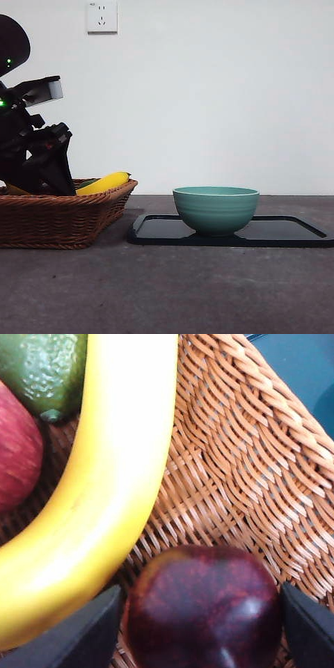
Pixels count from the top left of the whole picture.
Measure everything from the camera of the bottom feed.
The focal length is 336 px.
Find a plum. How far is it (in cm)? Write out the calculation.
Position in the image: (203, 617)
Opposite edges: (125, 617), (281, 617)
Apparent span = 281 - 125 = 156 px
True span ≈ 5.4 cm
Depth = focal length × true span / apparent span = 336 × 5.4 / 156 = 11.6 cm
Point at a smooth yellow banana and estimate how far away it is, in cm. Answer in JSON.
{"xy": [100, 504], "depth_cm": 13.3}
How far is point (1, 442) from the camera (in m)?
0.13
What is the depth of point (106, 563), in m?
0.14
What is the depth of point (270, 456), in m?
0.16
